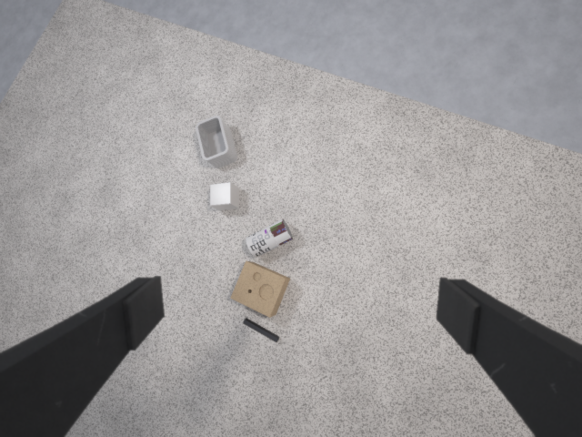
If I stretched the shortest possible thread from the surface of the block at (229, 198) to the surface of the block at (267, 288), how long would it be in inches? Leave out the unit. 3.4
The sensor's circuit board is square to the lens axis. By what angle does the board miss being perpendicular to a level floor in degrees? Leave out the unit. 73
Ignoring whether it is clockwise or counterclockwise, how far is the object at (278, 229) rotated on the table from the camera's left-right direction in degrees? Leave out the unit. 25
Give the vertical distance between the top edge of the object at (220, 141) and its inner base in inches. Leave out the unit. 1.3
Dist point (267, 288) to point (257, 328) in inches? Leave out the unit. 2.5
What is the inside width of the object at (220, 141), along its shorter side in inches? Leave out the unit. 1.4
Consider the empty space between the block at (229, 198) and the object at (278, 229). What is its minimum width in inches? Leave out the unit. 2.1
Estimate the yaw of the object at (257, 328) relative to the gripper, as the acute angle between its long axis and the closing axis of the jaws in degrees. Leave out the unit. 25
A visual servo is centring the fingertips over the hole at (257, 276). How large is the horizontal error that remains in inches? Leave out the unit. 4.6
